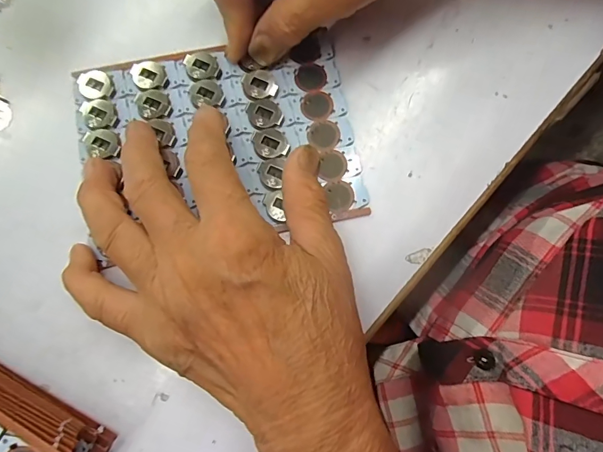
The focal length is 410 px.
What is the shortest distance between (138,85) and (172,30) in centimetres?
4.6

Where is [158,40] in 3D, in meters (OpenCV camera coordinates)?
(-0.087, -0.114, 0.258)

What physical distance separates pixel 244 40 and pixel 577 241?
214mm

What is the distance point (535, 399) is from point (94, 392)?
0.733ft

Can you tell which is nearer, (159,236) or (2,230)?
(159,236)

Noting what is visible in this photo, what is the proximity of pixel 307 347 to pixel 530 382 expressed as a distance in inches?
5.24

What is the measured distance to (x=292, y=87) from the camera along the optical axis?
0.239m

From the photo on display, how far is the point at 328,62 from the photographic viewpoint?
241 mm

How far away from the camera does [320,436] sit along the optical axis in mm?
159

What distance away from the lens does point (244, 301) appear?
0.539ft

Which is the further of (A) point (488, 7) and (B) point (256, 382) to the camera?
(A) point (488, 7)

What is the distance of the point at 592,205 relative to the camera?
0.824ft

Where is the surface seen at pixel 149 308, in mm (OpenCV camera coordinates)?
(-66, 36, 183)

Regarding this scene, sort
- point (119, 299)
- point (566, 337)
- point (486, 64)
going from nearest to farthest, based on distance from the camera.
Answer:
point (119, 299), point (566, 337), point (486, 64)

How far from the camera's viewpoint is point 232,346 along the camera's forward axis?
16.9cm

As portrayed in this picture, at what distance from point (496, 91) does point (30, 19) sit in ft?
0.920

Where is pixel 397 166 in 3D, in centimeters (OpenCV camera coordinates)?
(5.4, -3.3, 22.9)

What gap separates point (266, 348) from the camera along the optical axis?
0.165m

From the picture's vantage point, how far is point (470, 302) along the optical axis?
26.4cm

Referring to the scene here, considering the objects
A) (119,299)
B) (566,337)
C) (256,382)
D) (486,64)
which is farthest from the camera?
(486,64)

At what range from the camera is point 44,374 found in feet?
0.694

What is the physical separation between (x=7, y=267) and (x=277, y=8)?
7.70 inches
